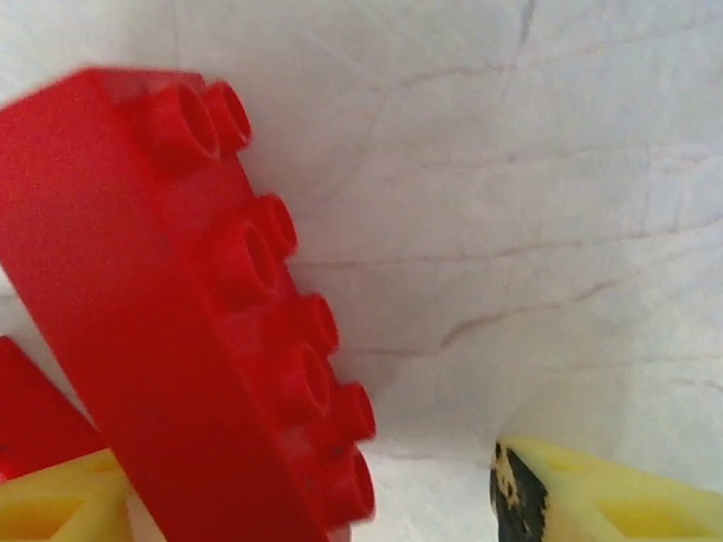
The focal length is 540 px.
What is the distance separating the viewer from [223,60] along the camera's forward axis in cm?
7.4

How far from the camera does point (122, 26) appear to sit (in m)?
0.07

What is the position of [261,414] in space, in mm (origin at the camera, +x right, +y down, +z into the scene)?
(-11, 16, 58)

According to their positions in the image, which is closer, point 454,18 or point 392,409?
point 454,18

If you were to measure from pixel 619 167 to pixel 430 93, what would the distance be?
2.9 cm

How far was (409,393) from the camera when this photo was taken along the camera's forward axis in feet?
0.30

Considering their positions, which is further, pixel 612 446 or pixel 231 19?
pixel 612 446

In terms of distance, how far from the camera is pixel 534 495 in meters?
0.08

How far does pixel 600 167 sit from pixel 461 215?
0.02m

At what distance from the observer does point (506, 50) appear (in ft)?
0.24

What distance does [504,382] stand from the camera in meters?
0.09

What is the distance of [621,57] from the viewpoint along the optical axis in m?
0.07

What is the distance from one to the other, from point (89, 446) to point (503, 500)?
0.241 feet

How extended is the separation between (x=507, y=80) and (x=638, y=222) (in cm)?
2.8

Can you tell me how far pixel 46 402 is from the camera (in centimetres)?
9.1

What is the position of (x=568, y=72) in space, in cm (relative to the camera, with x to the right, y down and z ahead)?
(2.8, -2.7, 7.4)
